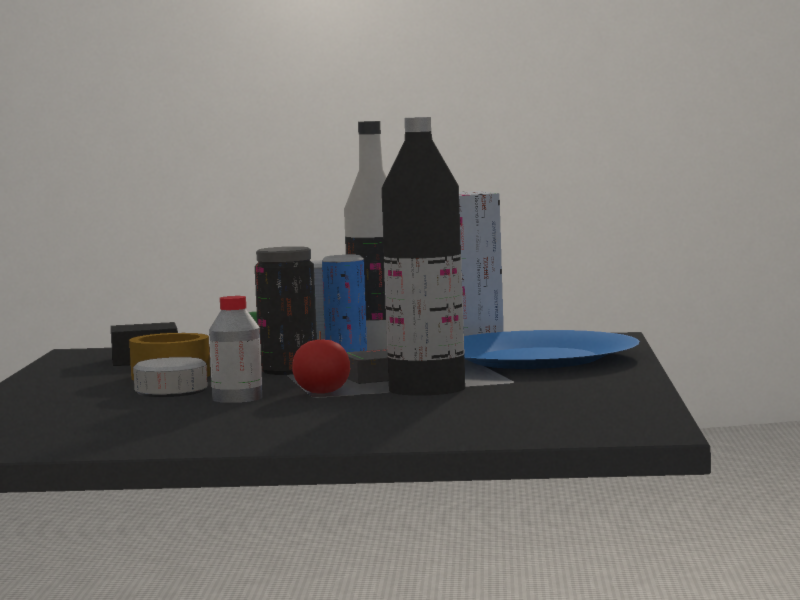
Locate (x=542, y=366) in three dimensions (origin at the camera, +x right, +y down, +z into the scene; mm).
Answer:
(172, 80, 2300)

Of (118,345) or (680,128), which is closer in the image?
(118,345)

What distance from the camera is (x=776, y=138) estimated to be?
630.3 cm

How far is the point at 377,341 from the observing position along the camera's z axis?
8.245ft

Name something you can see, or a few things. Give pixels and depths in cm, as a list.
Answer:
- jar [284,305]: 231.5 cm
- can [345,301]: 239.6 cm

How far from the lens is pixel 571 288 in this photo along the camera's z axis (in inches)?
244.30

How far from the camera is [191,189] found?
590.7cm

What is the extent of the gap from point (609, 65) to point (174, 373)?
13.636 feet

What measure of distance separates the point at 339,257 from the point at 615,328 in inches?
154.82

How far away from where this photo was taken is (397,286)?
2.14 meters

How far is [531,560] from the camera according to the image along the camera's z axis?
15.431 feet

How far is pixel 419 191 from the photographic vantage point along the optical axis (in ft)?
6.94

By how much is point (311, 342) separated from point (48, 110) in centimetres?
379.7

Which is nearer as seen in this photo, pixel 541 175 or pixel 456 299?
pixel 456 299

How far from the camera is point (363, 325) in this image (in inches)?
95.04

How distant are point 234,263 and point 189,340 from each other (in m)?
3.65

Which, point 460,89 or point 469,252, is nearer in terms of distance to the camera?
point 469,252

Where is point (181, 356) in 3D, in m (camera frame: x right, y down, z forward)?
(-0.265, 0.069, 2.308)
